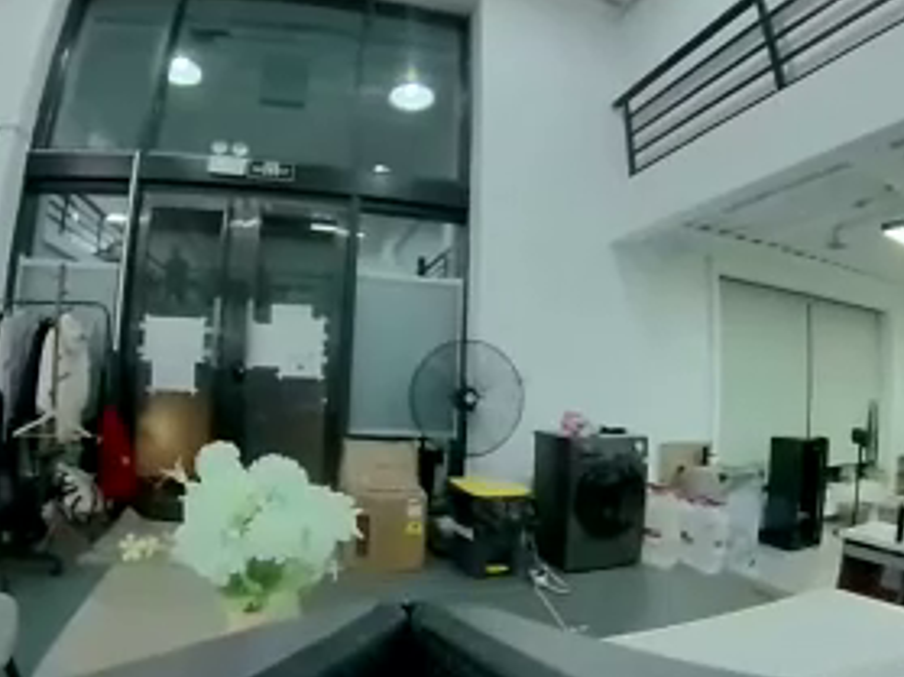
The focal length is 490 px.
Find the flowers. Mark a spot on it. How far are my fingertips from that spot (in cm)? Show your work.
Where the fingertips would meet: pixel (437, 590), depth ≈ 11.0 cm
Flowers: pixel (264, 519), depth ≈ 38.2 cm
Ahead = object depth - fingertip depth = 38.2 - 11.0 = 27.2 cm
Right of the fingertips ≈ -12.1 cm
Down from the fingertips ≈ 7.4 cm
Distance = √(ahead² + right² + down²) = √(27.2² + (-12.1)² + 7.4²) = 30.7 cm
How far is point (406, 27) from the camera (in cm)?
415.0
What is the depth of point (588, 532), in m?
3.037
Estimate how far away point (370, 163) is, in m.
4.003
